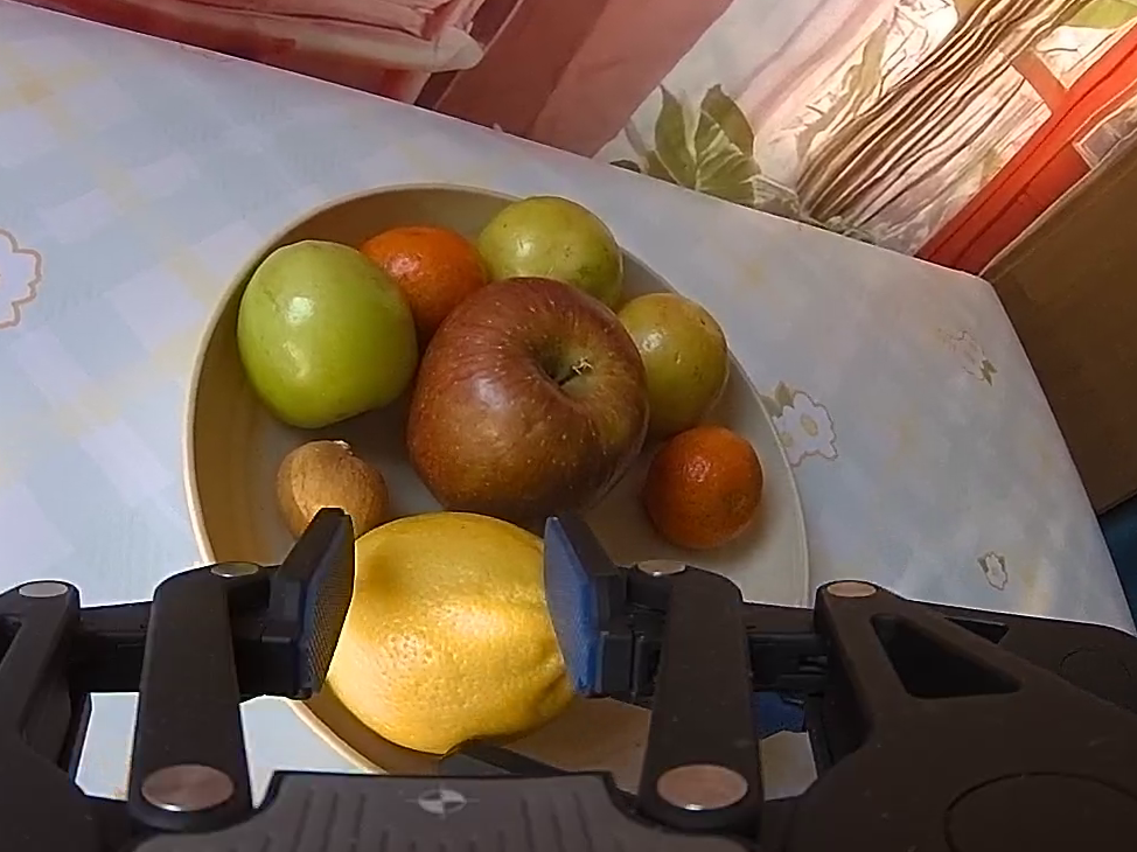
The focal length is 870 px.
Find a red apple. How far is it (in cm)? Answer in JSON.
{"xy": [529, 406], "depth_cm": 19.9}
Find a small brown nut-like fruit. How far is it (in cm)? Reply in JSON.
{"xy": [321, 474], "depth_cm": 20.1}
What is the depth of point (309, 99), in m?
0.323
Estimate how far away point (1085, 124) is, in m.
0.511
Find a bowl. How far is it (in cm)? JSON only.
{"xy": [237, 442], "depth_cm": 20.5}
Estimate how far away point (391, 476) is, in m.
0.235
